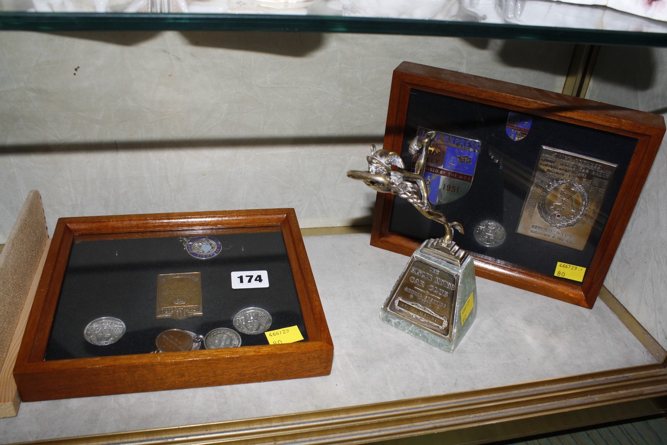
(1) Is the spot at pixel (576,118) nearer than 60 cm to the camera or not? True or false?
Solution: false
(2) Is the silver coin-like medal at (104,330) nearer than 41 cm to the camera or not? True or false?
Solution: false
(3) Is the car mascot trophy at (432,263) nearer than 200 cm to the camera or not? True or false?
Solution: true
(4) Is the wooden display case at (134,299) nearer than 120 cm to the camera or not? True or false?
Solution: true
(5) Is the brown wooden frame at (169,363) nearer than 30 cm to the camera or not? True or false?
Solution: false
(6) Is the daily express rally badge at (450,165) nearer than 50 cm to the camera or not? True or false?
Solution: false
